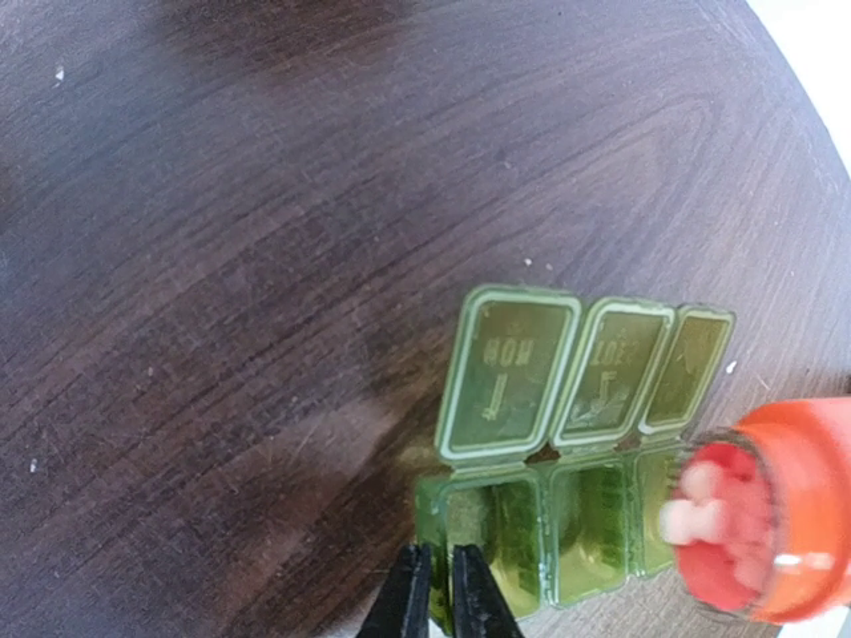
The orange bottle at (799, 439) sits 0.082 metres from the gripper's fingertips.
